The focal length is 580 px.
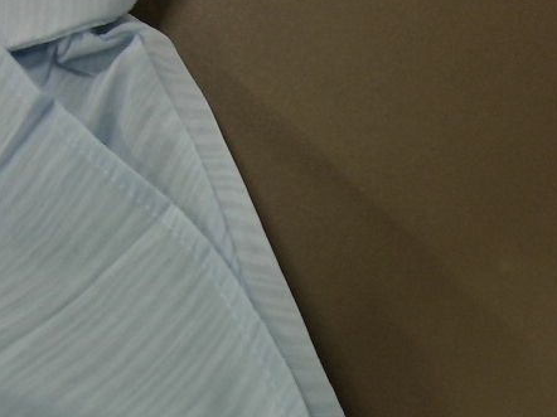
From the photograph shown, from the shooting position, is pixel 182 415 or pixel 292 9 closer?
pixel 182 415

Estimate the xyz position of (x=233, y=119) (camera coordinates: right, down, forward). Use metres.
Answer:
(-0.015, -0.030, 0.198)

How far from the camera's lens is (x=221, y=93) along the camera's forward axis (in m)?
0.20

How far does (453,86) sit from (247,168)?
0.07m

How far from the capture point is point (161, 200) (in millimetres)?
195

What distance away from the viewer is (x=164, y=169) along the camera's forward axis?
0.644 ft

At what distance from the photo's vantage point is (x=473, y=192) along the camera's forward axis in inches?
7.48

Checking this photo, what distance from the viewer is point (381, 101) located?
0.20m

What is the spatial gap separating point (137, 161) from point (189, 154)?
0.02m

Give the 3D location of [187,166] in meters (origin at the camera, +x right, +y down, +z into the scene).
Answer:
(-0.031, -0.014, 0.194)

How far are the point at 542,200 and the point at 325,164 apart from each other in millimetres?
68

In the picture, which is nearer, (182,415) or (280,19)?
(182,415)

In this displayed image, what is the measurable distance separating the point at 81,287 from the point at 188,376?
50 millimetres

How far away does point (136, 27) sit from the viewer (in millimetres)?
201

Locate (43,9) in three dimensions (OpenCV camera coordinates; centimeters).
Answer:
(-8.2, -7.0, 20.4)

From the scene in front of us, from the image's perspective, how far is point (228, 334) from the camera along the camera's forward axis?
17.9cm

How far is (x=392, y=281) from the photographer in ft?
0.62

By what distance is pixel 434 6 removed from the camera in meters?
0.20

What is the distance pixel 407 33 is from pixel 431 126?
0.03 metres

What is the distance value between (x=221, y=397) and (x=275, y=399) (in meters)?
0.02

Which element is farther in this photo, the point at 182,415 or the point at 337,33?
the point at 337,33
